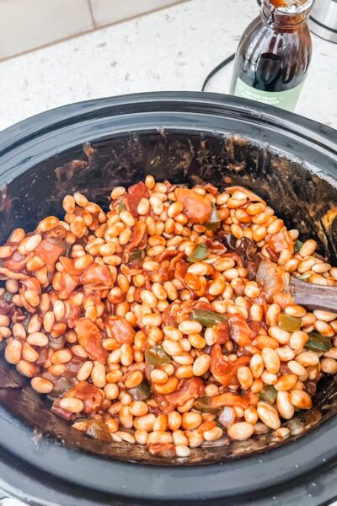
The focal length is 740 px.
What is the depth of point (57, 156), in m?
0.705
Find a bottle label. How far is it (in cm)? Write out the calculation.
Location: (270, 96)
Opposite edges: (235, 90), (297, 99)
Size in the image = sqrt((297 - 235)**2 + (99 - 90)**2) = 63 px
Physical size ~ 6.3 cm
Depth = focal length * physical size / size in the image = 740 * 6.3 / 63 = 74.0 cm
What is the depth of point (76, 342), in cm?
70.9
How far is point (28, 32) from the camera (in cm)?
94.7
